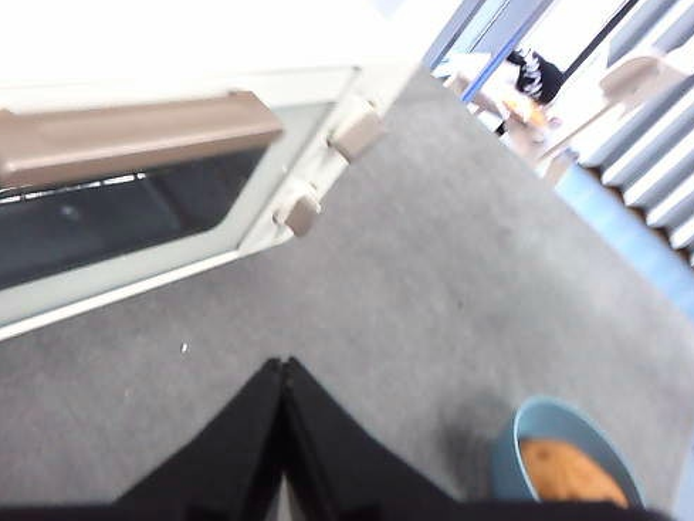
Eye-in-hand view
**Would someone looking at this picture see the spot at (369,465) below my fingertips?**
yes

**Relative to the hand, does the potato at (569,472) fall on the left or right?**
right

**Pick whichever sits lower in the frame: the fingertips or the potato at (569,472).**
the potato at (569,472)

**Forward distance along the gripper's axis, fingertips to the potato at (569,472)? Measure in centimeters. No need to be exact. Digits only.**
25

